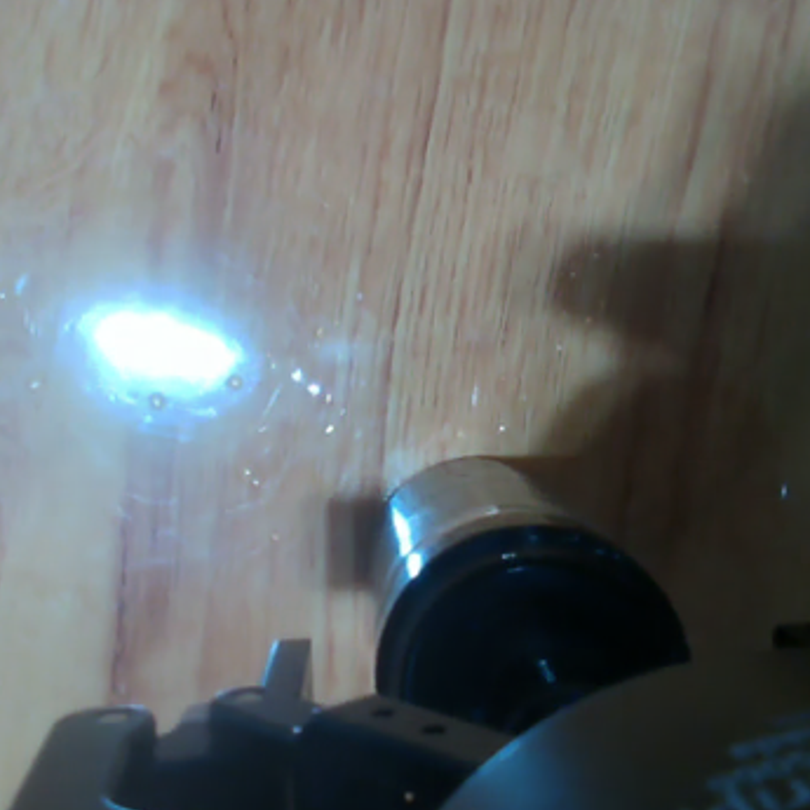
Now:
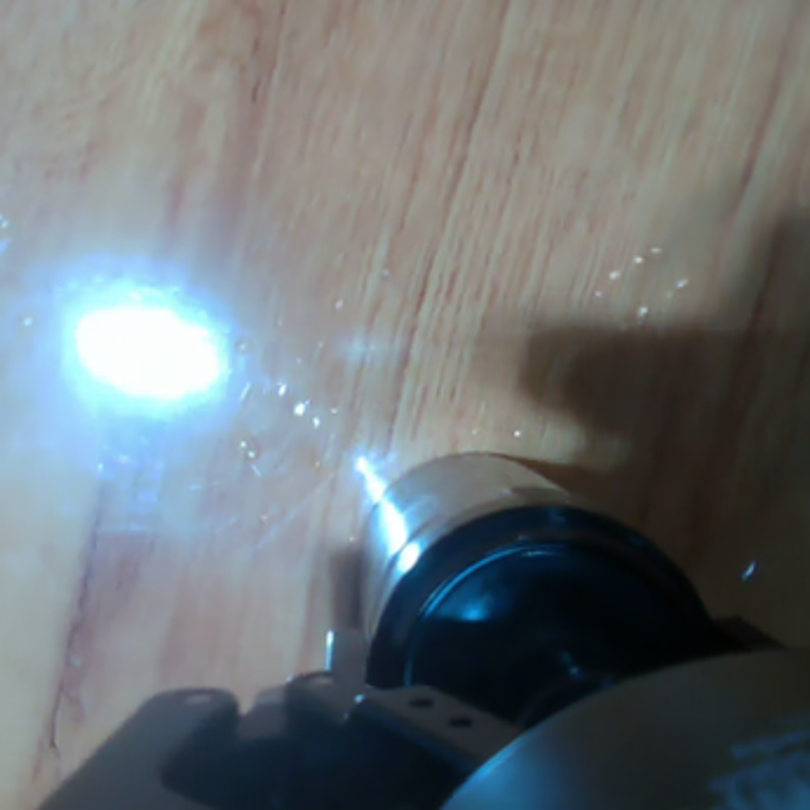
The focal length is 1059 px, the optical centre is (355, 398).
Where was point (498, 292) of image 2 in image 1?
[468, 301]
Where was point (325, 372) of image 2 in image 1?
[315, 395]
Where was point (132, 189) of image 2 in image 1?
[115, 248]
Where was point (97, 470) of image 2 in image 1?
[117, 513]
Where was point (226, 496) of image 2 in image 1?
[239, 522]
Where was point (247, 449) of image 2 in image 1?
[252, 477]
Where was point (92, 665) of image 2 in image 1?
[136, 690]
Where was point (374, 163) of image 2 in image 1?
[337, 195]
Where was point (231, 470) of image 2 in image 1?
[240, 498]
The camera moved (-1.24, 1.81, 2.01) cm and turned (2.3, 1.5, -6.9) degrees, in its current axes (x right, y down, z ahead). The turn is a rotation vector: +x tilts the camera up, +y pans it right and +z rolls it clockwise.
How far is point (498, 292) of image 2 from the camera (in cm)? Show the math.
In image 1: (468, 301)
Lens distortion: small
Corrected for the turn = (468, 301) rotated by (-2.3, -1.5, 6.9) degrees = (448, 356)
Parallax in y = 356 - 292 = 64 px
Pixels from centre = 356 - 398 = -42 px
Depth = (focal length * move down - pixels from centre * move ahead) / parallax = (1059 * 1.81 - (-42) * 2.01) / 64 = (1916.79 - (-84.42)) / 64 = 2001.21 / 64 = 31.3 cm
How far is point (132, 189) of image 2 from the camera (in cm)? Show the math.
In image 1: (115, 248)
Lens distortion: small
Corrected for the turn = (115, 248) rotated by (-2.3, -1.5, 6.9) degrees = (104, 261)
Parallax in y = 261 - 189 = 72 px
Pixels from centre = 261 - 398 = -137 px
Depth = (focal length * move down - pixels from centre * move ahead) / parallax = (1059 * 1.81 - (-137) * 2.01) / 72 = (1916.79 - (-275.37)) / 72 = 2192.16 / 72 = 30.4 cm
